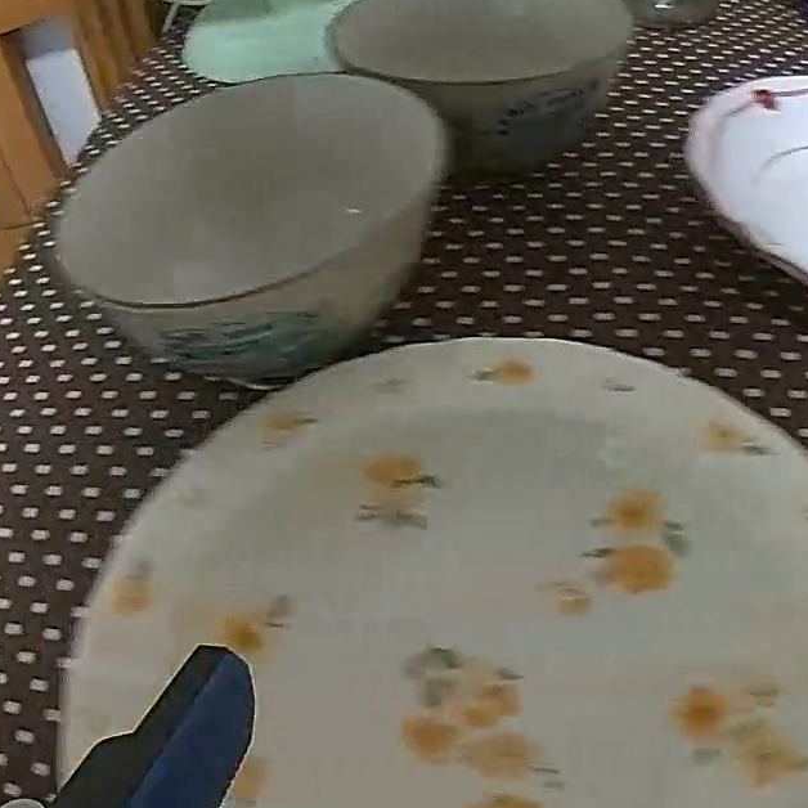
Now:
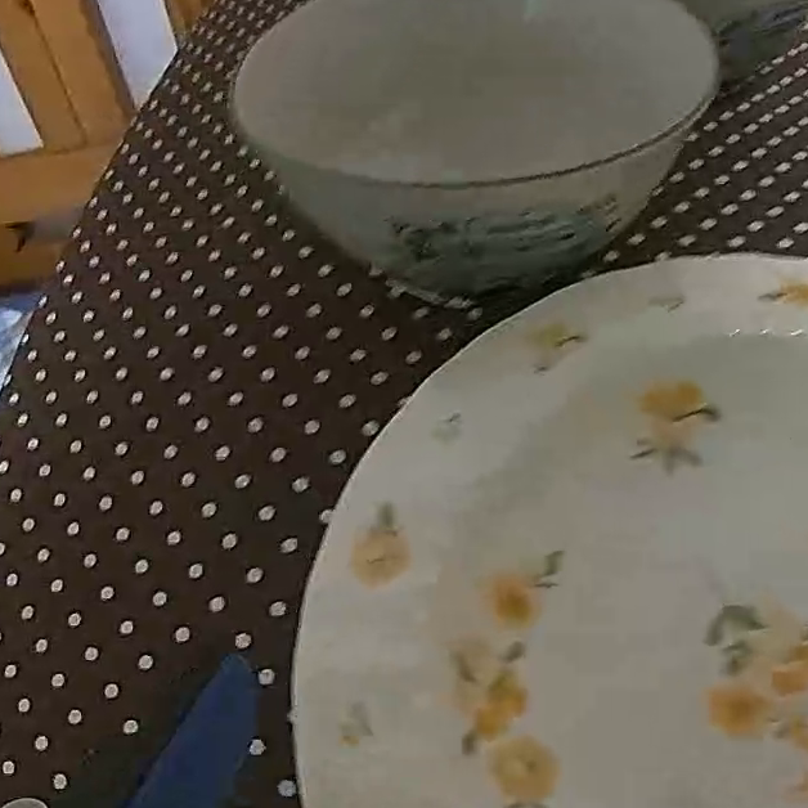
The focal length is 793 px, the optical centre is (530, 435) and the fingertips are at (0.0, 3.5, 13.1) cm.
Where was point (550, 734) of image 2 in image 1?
[267, 745]
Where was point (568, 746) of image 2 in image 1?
[279, 756]
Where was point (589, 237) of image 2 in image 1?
[330, 331]
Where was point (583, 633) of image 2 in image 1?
[302, 665]
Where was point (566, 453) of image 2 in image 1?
[296, 516]
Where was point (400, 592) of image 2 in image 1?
[148, 627]
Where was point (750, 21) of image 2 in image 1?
[527, 110]
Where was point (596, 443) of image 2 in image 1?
[322, 508]
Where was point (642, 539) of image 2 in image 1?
[361, 589]
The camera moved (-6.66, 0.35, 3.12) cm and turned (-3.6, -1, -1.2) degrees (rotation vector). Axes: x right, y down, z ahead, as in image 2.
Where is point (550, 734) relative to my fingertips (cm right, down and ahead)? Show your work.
In image 1: (267, 745)
Lens distortion: too large to triangulate
Depth: about 14.9 cm
Right of the camera: about 0.4 cm
Down from the camera: about 5.9 cm
Offset = (right, down, depth) - fingertips = (0.4, 5.9, 14.9) - (0.0, 3.5, 13.1) = (0.4, 2.4, 1.8) cm
Between the fingers? no
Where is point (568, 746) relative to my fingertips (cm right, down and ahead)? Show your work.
In image 1: (279, 756)
Lens distortion: too large to triangulate
Depth: about 14.8 cm
Right of the camera: about 0.7 cm
Down from the camera: about 6.1 cm
Offset = (right, down, depth) - fingertips = (0.7, 6.1, 14.8) - (0.0, 3.5, 13.1) = (0.7, 2.6, 1.7) cm
Between the fingers? no
